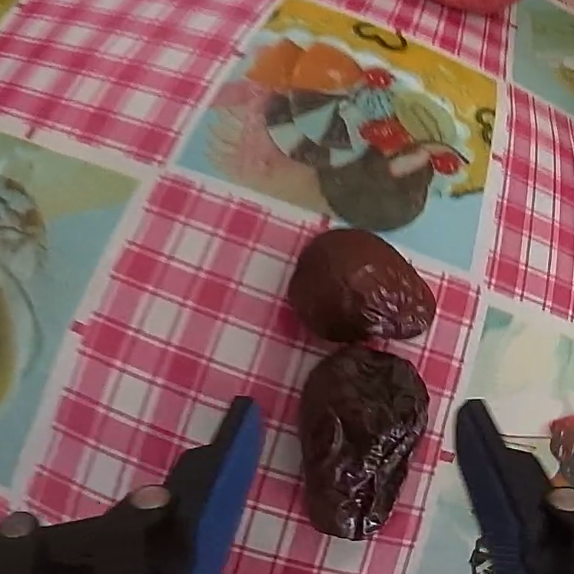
Let's figure out how wide the dark wrinkled fruit at (x=365, y=399) is. (Unit: cm) Digits only.
3.1
Tell me the distance from the viewpoint to the dark wrinkled fruit at (x=365, y=399). (Unit: cm) Digits only.
11.8
